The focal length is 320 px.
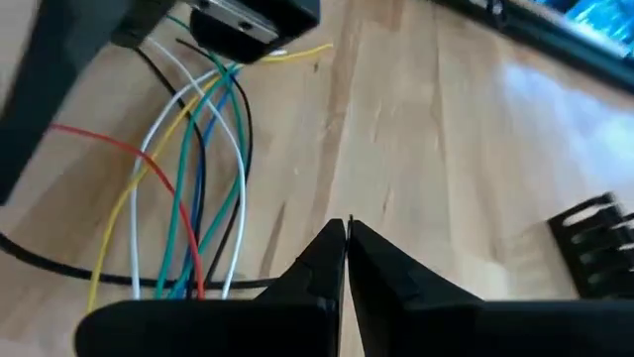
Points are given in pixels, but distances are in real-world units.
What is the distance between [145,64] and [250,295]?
0.16m

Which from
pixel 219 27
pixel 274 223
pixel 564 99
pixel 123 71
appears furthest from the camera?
pixel 564 99

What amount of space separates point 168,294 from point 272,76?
6.37 inches

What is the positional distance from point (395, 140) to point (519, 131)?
0.15 meters

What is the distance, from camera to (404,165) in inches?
9.15

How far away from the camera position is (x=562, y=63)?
16.73 inches

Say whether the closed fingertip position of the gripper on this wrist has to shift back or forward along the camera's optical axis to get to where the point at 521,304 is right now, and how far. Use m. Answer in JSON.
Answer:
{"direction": "back", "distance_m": 0.075}

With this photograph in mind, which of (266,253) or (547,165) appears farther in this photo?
(547,165)

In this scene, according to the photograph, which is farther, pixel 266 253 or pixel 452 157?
pixel 452 157

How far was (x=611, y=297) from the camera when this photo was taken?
202 mm

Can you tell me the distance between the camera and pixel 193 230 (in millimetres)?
160

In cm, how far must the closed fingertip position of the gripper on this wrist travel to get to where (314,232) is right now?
7.4

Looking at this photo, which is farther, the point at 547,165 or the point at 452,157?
the point at 547,165

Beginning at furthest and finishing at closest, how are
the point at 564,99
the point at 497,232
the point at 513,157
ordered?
the point at 564,99
the point at 513,157
the point at 497,232

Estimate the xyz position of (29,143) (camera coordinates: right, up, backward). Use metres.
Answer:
(-0.070, 0.009, -0.078)

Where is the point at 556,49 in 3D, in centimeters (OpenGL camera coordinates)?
(31.4, 17.0, -41.7)

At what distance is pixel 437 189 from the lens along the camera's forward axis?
9.04 inches

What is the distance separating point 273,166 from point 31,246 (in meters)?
0.12

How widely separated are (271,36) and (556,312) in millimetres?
139

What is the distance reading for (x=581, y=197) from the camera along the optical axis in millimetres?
282

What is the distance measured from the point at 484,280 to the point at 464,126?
5.44 inches

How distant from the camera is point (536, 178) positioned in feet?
0.90

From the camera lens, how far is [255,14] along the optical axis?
133mm

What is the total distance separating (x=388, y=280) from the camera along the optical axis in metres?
0.07

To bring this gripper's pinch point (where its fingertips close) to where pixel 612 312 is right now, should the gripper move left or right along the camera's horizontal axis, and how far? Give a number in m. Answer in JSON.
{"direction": "right", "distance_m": 0.021}

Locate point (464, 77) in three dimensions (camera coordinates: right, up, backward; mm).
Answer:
(150, 103, -325)

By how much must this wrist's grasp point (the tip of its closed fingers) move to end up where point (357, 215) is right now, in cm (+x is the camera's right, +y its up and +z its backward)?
(1.4, -0.4, -8.7)
